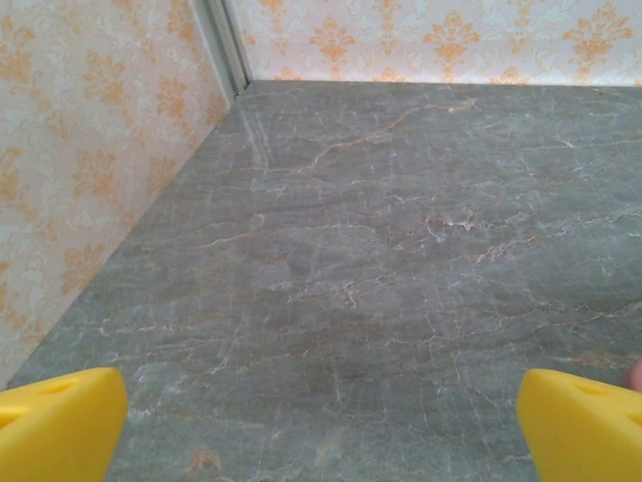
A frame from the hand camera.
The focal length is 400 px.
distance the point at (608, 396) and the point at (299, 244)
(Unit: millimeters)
approx 264 millimeters

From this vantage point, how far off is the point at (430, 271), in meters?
Somewhere near 0.289 meters.

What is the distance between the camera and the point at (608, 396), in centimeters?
Around 7.5 centimeters.

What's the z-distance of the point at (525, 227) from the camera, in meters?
0.301 meters, roughly.

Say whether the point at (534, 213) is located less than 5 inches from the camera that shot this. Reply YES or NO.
NO.

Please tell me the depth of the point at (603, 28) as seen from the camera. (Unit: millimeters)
It's about 391 millimeters away.

